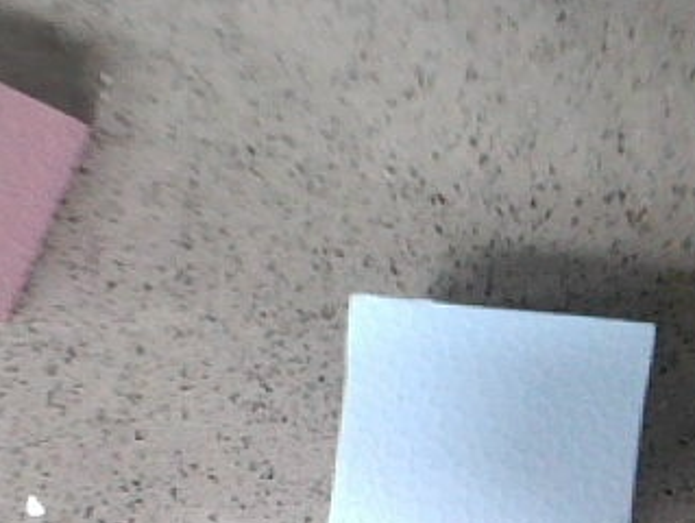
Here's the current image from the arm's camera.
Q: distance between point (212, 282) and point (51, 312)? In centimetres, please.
The distance is about 4.7 centimetres.
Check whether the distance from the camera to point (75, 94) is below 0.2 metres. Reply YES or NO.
NO
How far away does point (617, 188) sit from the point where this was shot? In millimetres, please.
Around 261 millimetres.
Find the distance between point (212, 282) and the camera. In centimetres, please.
Around 28.6 centimetres.
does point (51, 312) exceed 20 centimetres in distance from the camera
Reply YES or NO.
YES
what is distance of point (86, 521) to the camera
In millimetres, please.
Its depth is about 289 millimetres.
